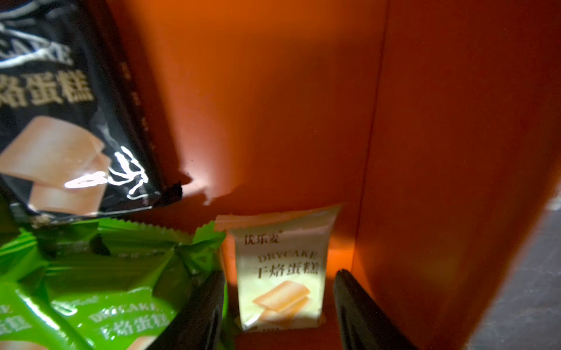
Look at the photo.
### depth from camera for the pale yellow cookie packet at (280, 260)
about 9.2cm

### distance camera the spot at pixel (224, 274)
about 9.9cm

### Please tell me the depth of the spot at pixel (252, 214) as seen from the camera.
about 9.8cm

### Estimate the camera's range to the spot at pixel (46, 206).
about 6.7cm

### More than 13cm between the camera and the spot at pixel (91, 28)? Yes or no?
no

